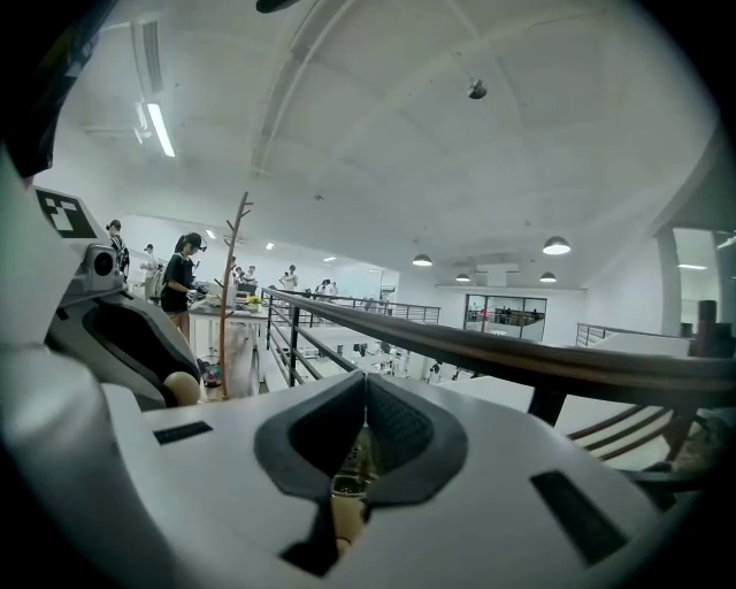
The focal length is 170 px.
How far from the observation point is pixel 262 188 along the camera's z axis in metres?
3.206

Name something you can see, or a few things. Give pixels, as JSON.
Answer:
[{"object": "tea bag", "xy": [351, 460]}]

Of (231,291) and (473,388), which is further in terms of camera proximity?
(231,291)

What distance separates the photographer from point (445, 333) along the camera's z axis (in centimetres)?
36.6

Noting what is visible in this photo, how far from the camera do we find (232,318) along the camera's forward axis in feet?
4.925

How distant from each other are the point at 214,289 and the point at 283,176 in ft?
9.213

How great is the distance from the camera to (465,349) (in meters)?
0.321

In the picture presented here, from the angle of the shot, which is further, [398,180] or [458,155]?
[398,180]

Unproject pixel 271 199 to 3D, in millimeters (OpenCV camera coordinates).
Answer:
(-2264, -2123, 3458)

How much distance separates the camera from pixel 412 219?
4.289m

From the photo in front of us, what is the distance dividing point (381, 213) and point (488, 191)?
2528mm

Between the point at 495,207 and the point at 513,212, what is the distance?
0.448 meters

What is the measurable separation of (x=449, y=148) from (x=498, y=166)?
937 millimetres

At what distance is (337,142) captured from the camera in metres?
2.353

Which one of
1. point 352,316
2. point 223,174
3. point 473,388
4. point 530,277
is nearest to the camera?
point 352,316

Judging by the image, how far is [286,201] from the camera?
3579mm

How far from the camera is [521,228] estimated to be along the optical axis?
10.986 feet

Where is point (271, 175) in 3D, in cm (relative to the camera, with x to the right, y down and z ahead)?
(-207.8, -246.4, 301.8)
